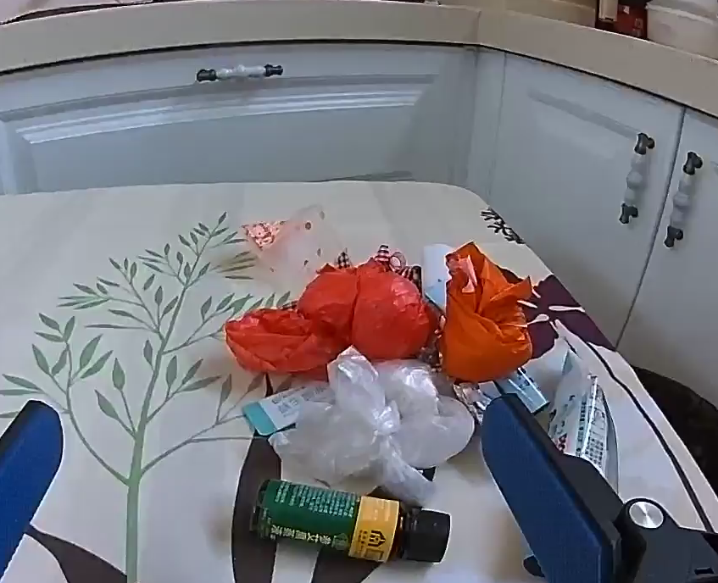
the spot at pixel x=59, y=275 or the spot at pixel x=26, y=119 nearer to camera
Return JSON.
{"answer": "spot at pixel x=59, y=275"}
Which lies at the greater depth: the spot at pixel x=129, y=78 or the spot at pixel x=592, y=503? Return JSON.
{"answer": "spot at pixel x=129, y=78"}
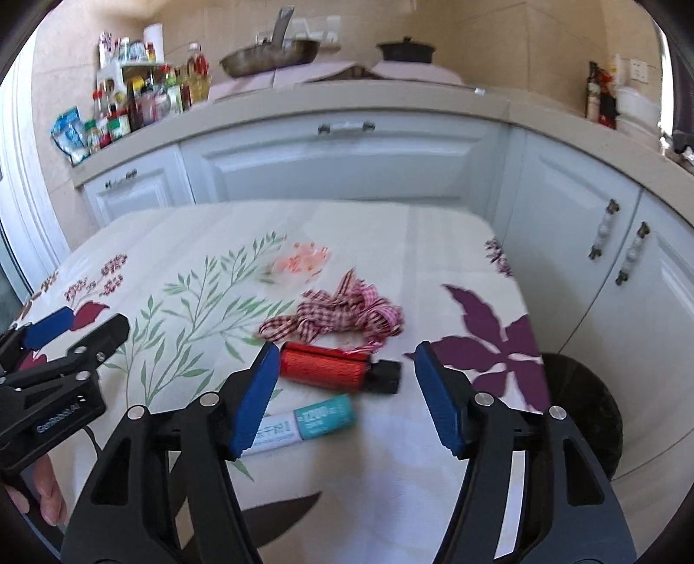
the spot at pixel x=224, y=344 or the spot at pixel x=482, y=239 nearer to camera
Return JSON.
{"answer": "spot at pixel x=224, y=344"}
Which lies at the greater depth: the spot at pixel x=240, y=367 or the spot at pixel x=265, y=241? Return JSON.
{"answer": "spot at pixel x=265, y=241"}
